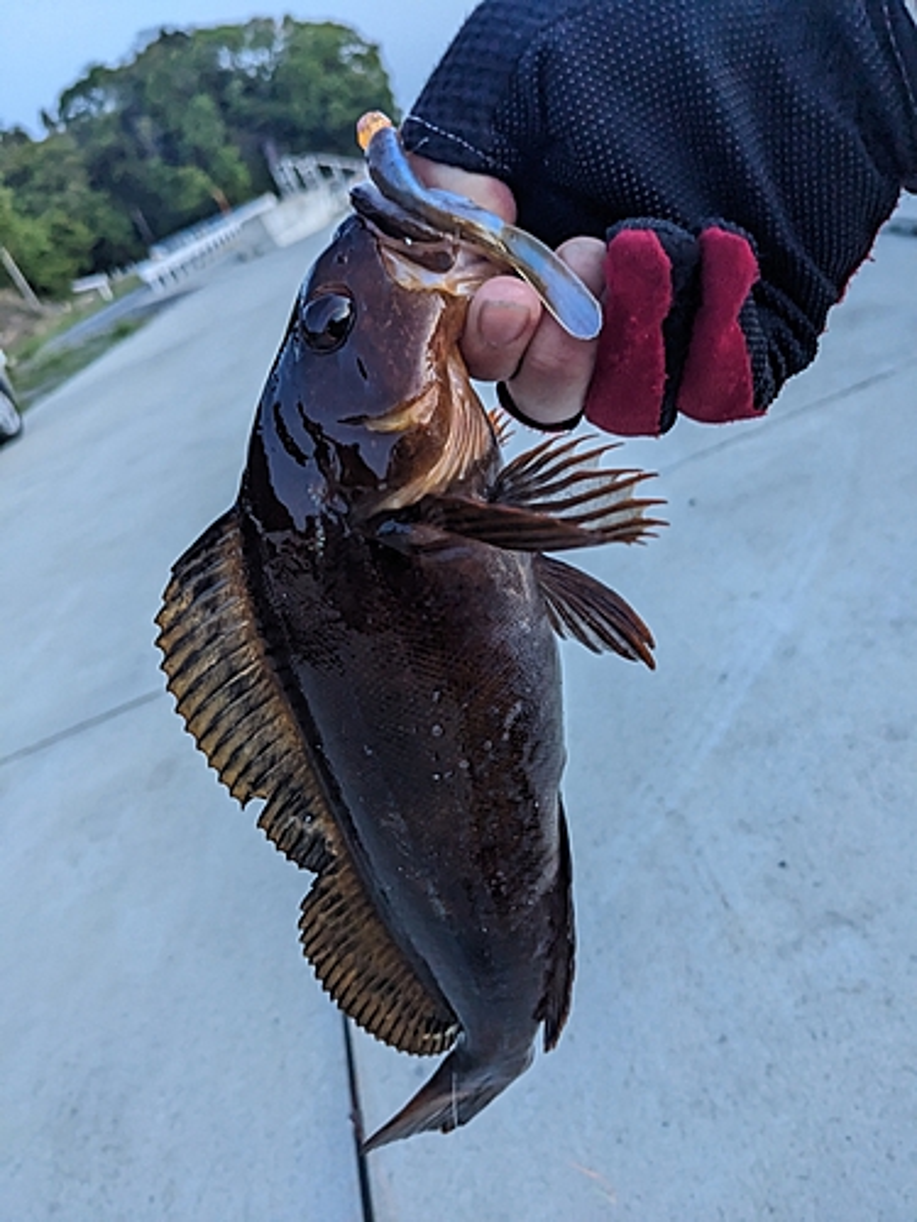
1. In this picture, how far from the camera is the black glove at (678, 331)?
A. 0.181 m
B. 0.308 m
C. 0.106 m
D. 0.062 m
B.
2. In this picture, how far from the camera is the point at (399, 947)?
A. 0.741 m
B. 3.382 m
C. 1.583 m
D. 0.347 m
D.
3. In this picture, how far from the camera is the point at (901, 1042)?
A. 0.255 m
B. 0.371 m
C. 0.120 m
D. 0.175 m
B.
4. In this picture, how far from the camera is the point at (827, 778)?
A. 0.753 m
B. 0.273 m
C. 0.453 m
C.
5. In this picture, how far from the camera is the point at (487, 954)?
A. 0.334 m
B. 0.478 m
A.
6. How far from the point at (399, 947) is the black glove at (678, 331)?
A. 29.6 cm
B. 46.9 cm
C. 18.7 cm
C.
